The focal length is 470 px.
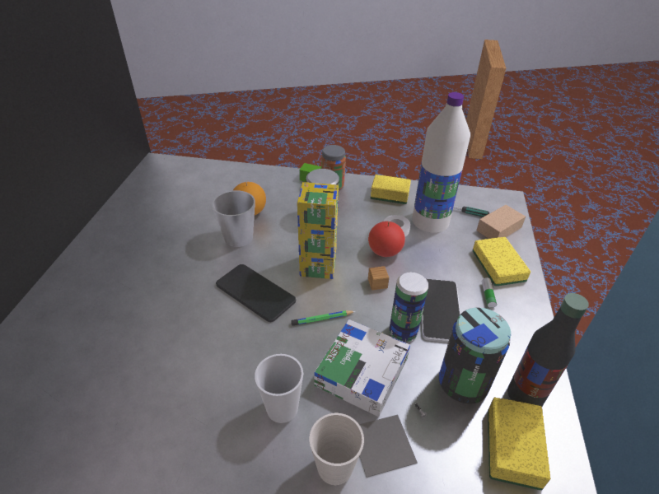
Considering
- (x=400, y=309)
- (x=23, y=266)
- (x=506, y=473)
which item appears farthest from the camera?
(x=23, y=266)

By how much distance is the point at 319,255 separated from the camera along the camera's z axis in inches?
36.95

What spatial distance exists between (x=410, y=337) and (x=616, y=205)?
2084 mm

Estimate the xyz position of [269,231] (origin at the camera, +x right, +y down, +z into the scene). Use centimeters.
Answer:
(-13.7, -3.5, 108.9)

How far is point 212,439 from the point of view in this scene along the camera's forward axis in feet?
2.371

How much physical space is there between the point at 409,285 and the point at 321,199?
0.735 ft

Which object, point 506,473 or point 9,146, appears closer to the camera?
point 506,473

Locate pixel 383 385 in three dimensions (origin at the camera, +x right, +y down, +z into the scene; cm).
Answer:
(8.5, 21.9, 75.0)

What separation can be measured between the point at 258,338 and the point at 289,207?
395 mm

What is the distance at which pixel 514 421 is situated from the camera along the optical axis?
71.3 centimetres

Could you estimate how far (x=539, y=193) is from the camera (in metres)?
2.492

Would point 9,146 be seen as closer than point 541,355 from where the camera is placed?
No

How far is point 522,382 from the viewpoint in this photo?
2.427 ft

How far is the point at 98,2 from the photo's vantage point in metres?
1.045

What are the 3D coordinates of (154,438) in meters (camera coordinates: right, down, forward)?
(-0.266, 0.291, 0.722)

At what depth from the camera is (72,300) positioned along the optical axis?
36.38 inches

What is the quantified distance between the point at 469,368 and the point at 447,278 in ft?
0.992

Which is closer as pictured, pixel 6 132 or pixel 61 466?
pixel 61 466

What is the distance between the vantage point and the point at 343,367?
0.774m

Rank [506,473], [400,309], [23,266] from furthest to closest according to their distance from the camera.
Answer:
[23,266] > [400,309] > [506,473]

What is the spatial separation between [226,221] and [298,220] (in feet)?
0.623

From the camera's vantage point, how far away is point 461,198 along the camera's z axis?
1.198 meters

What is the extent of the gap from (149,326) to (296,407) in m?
0.334
